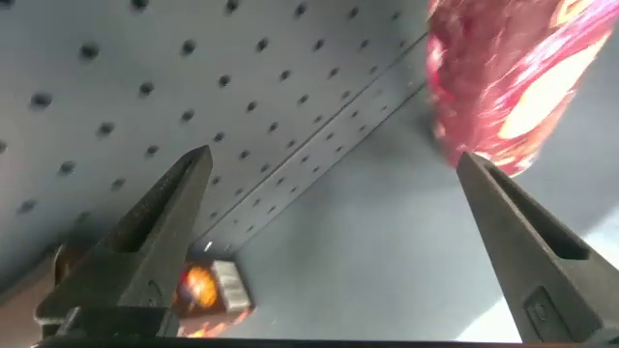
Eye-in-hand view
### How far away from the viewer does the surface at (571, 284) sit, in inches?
Estimated at 2.8 in.

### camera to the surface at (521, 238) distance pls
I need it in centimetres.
About 8.9 cm from the camera.

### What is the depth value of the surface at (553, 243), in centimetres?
Approximately 8.7 cm.

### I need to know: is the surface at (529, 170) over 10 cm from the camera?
yes

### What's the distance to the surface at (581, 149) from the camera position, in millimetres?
Looks like 206 mm.

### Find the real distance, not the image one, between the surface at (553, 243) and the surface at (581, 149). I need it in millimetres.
About 168 mm apart.

